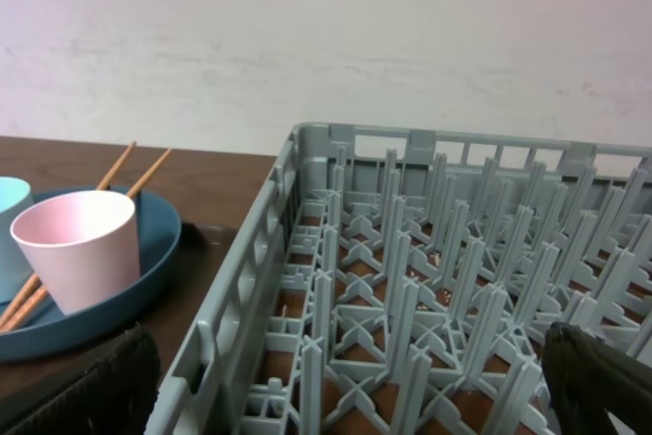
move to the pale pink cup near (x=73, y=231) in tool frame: left by 21.1 cm, down by 6.6 cm and forward by 19.7 cm
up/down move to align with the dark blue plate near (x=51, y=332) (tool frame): down by 10.1 cm
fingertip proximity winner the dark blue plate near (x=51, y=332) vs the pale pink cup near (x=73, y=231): the dark blue plate
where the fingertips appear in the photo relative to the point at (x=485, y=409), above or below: above
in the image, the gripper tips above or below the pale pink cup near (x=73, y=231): below
